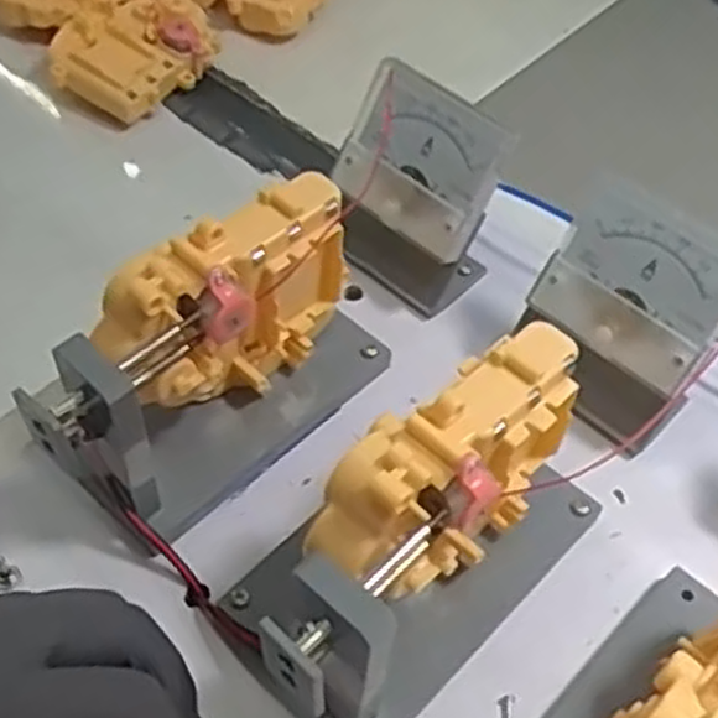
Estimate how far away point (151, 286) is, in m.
0.316
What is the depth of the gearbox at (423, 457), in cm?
29.8
